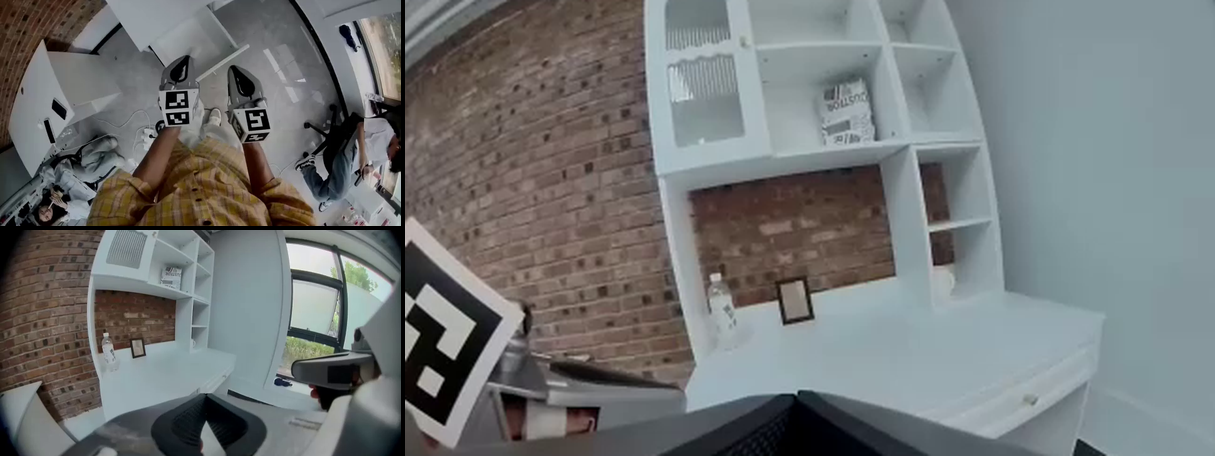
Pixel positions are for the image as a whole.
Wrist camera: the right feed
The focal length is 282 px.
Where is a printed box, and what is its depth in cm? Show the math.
Position in the image: (843, 113)
Edges: (821, 117), (870, 108)
Span in the image = √((870 − 821)² + (117 − 108)²) = 50 px
Real span ≈ 16.4 cm
Distance = focal length × real span / span in the image = 282 × 16.4 / 50 = 92.5 cm
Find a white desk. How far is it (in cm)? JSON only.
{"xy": [943, 344], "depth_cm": 60.5}
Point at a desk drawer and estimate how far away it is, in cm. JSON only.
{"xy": [1037, 396], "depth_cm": 43.0}
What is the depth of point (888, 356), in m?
0.603
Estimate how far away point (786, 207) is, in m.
1.027
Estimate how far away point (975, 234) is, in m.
0.893
